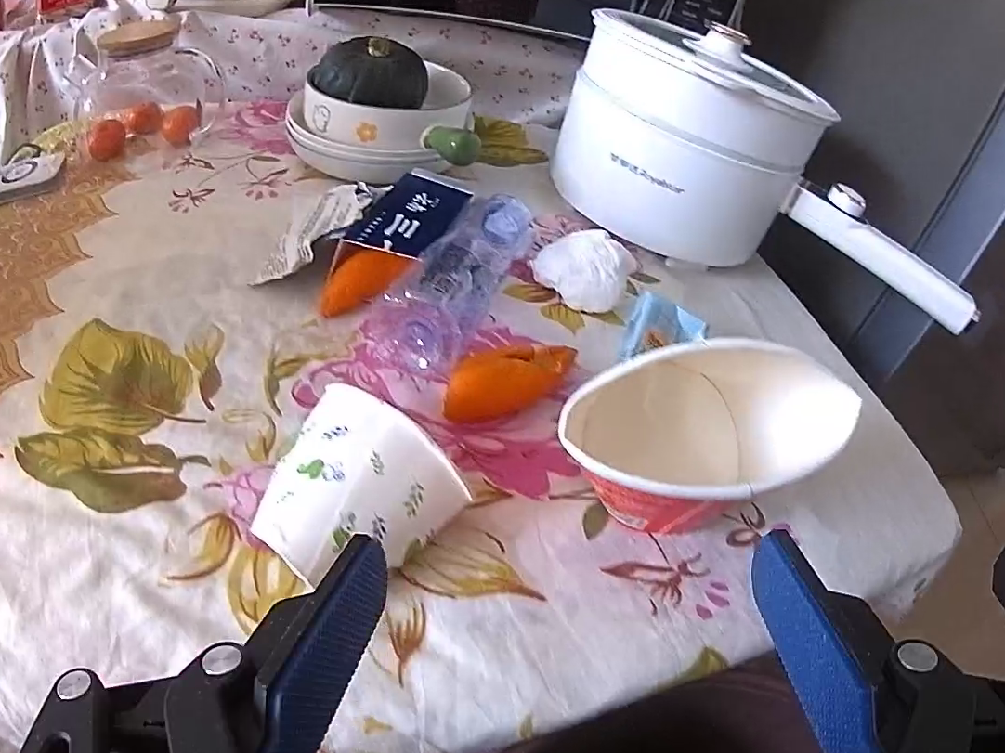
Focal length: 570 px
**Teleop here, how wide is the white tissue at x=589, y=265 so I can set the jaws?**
Approx. 6.2 cm.

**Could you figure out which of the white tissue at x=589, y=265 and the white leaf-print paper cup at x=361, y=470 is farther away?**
The white tissue.

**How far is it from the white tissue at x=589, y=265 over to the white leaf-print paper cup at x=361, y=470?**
Approx. 22.3 cm.

